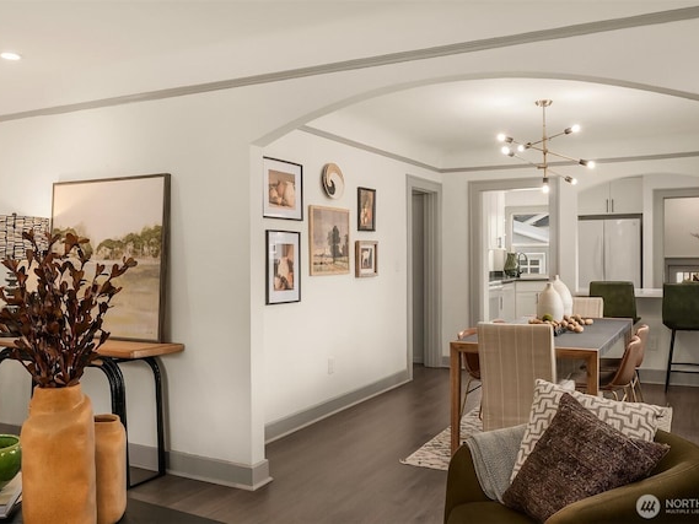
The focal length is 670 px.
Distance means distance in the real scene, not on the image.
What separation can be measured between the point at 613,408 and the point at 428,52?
192 centimetres

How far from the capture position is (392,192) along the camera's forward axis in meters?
6.56

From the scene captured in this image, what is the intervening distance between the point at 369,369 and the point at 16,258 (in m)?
3.10

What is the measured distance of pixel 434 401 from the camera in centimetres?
596

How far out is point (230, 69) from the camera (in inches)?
153

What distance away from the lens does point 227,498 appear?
365 cm

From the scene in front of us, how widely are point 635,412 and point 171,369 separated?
8.94 ft

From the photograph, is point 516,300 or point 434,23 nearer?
point 434,23

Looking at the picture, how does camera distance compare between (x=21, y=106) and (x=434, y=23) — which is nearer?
(x=434, y=23)

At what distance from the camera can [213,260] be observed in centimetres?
396

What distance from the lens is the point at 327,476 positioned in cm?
398

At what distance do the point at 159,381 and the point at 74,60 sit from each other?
2.02 m

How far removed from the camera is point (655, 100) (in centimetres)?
521

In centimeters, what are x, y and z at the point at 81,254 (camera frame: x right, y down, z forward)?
(-61, -2, 154)

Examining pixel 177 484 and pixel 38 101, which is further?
pixel 38 101

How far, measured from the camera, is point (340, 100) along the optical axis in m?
3.59

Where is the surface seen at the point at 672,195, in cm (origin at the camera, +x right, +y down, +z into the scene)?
(421, -86, 874)

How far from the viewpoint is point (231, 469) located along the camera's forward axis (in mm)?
3866

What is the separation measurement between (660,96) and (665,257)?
4326 mm

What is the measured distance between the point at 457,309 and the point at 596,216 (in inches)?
117

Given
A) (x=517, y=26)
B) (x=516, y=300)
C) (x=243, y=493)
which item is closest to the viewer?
(x=517, y=26)

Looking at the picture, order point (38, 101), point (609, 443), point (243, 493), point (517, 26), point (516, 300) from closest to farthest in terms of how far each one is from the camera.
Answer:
point (609, 443), point (517, 26), point (243, 493), point (38, 101), point (516, 300)

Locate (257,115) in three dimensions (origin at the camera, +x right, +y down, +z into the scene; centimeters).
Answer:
(-52, -83, 382)
